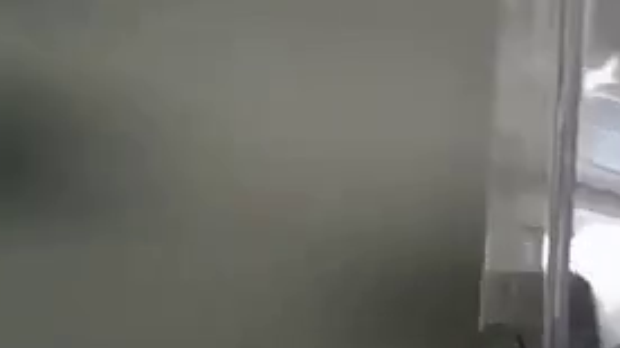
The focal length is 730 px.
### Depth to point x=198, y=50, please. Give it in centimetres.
20.9 centimetres

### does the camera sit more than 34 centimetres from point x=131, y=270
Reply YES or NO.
NO

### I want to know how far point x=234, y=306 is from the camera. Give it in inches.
8.0 inches

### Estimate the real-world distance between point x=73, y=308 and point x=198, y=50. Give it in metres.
0.079 metres

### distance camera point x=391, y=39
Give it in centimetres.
19.6 centimetres

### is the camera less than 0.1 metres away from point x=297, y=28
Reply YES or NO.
NO

